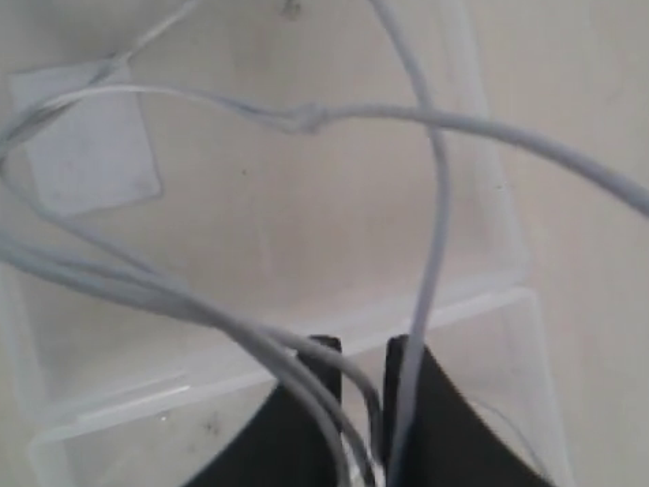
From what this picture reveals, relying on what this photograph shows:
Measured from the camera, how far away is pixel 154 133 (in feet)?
0.49

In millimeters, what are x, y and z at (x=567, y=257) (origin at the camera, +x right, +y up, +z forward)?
(62, -3, 168)

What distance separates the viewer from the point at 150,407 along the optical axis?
0.15 meters

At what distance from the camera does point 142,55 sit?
0.485 feet

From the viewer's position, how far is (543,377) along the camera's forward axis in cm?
16.9

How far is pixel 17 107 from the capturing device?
145 mm

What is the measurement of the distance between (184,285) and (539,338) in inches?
3.43

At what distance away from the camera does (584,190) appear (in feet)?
0.55

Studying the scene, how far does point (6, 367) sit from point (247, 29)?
0.09 meters

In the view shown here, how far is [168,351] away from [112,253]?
2.5 centimetres

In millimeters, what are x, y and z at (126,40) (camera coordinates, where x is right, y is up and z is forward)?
(-43, 44, 147)

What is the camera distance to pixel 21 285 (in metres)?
0.15

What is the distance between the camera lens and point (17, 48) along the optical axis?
0.14 metres

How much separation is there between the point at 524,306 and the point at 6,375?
0.389 ft

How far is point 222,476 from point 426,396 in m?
0.03

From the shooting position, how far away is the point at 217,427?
0.517ft

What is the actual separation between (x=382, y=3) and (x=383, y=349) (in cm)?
8.2

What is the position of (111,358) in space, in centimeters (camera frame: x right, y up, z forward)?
(-4.6, -2.5, 15.2)
